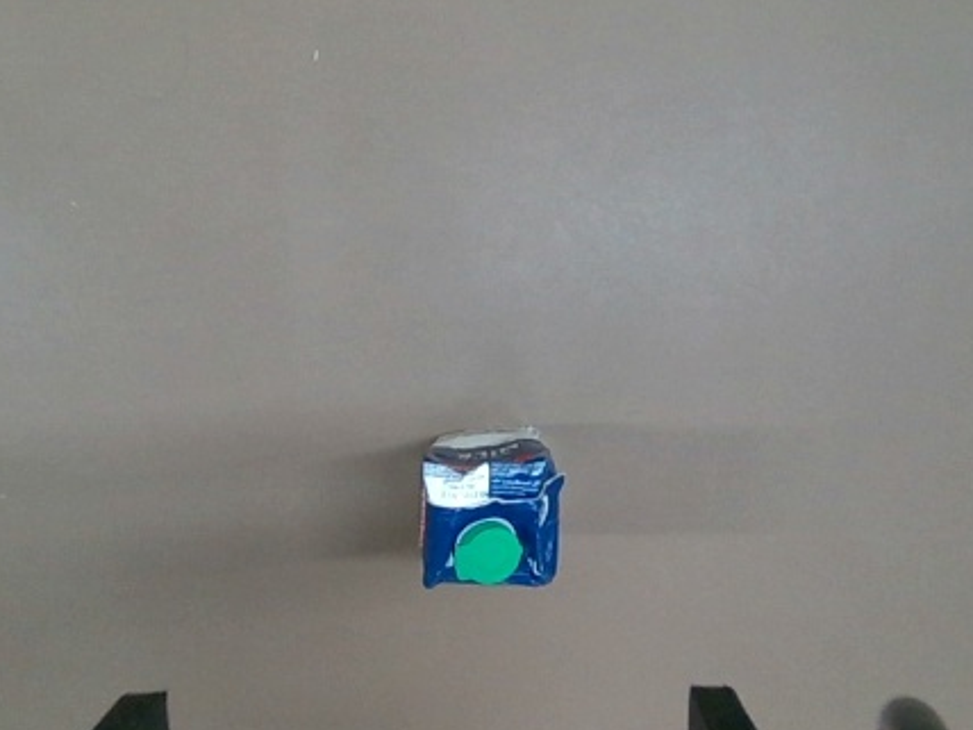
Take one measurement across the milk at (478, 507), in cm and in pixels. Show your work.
Physical size ≈ 7.1 cm
Opposite edges: (423, 509), (559, 506)
Size in the image = sqrt((559 - 423)^2 + (509 - 506)^2) = 136 px
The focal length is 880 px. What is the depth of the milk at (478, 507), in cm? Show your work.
Distance = focal length * physical size / size in the image = 880 * 7.1 / 136 = 45.9 cm
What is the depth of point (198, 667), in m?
0.653
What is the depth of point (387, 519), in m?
0.640
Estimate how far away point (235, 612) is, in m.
0.648
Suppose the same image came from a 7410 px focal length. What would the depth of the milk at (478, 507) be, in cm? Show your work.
Distance = focal length * physical size / size in the image = 7410 * 7.1 / 136 = 386.8 cm
